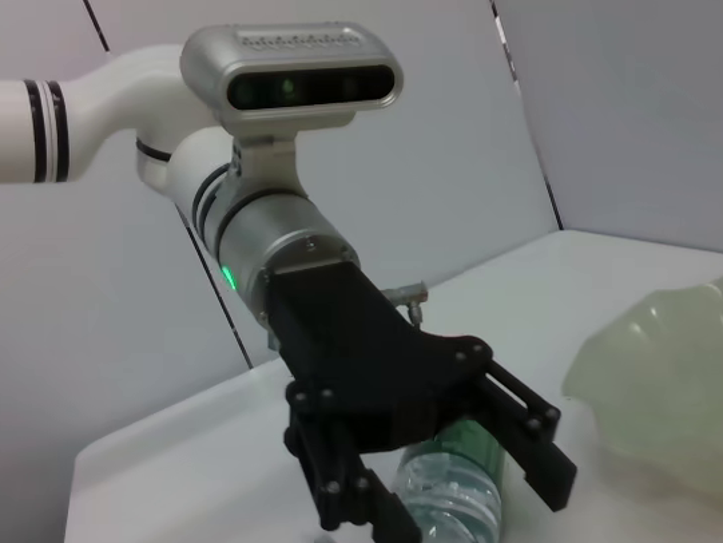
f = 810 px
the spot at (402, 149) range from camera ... 894 millimeters.
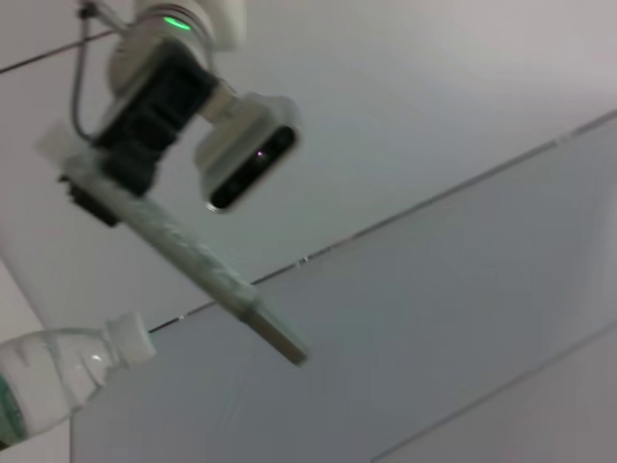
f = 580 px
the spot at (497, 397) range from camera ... 571 millimeters.
